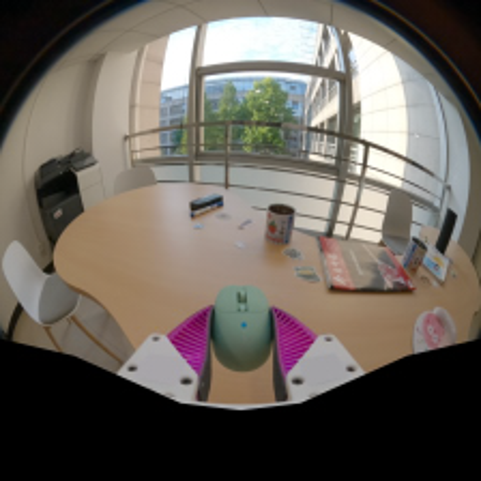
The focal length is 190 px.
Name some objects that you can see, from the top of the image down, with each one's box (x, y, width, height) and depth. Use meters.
- white chair: [114, 165, 43, 30], 1.230 m
- white chair: [382, 189, 30, 67], 1.064 m
- patterned cup: [266, 204, 28, 41], 0.443 m
- red board game box: [318, 236, 96, 56], 0.399 m

